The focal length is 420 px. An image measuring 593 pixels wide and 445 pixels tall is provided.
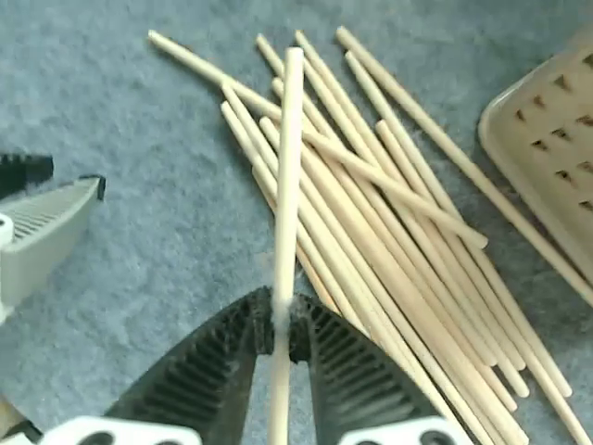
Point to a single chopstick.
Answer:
(289, 167)

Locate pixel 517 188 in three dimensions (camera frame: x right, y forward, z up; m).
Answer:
(0.103, 0.205, 0.017)

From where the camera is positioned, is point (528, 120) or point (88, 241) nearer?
point (528, 120)

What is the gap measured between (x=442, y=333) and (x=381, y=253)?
0.05 m

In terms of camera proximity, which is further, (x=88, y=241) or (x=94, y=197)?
(x=88, y=241)

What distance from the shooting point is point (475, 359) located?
19.5cm

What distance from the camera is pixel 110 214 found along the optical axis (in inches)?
8.29

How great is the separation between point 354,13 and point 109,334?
202mm

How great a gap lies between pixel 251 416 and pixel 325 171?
122 millimetres

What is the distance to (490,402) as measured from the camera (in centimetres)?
19.1

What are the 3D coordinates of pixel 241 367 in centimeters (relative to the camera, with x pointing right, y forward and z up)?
(-1.5, 9.6, -3.3)

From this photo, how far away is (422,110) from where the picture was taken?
20.7cm

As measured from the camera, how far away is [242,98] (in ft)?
0.68

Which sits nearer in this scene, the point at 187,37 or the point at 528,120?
the point at 528,120

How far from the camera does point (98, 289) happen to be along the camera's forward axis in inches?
8.15

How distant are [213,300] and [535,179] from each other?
0.16 meters

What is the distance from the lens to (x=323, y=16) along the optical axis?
21.6 centimetres

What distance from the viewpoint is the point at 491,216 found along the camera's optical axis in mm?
206
